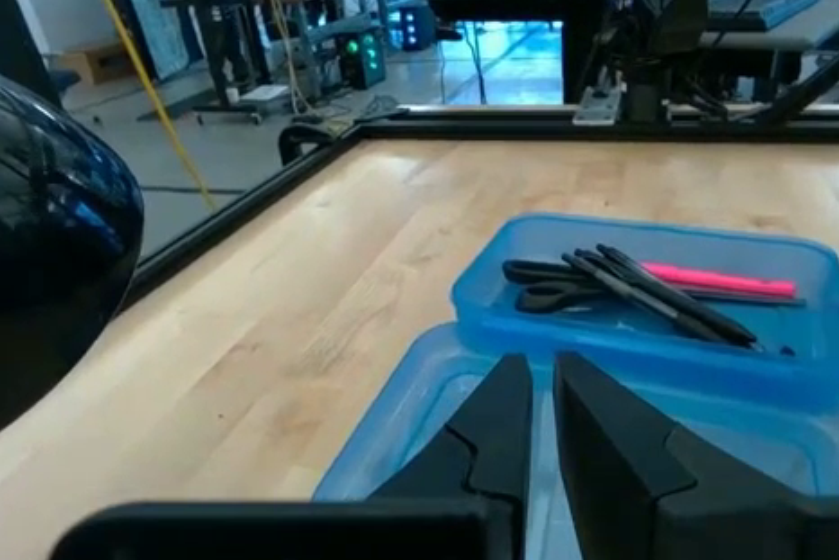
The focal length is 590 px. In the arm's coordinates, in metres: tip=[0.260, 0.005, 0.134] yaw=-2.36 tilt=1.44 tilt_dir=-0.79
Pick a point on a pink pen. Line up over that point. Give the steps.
Pink pen: pixel (677, 274)
Spot straight below the gripper: below the picture
Offset right in the picture: about 0.119 m
Offset up in the picture: about 0.262 m
Picture right, in the arm's axes = (cos(yaw), sin(yaw)) = (cos(-2.36), sin(-2.36)) = (-0.710, -0.704)
Picture up, in the arm's axes = (-sin(yaw), cos(yaw)) = (0.704, -0.710)
Move = offset right * picture right + offset up * picture up = 0.119 * (-0.710, -0.704) + 0.262 * (0.704, -0.710) = (0.100, -0.270) m
Target = tip + move = (0.260, 0.005) + (0.100, -0.270) = (0.360, -0.265) m
Distance to move = sqrt(0.100^2 + (-0.270)^2) = 0.288 m
Lined up before moving (within 0.02 m)? 0.288 >= 0.02, so no
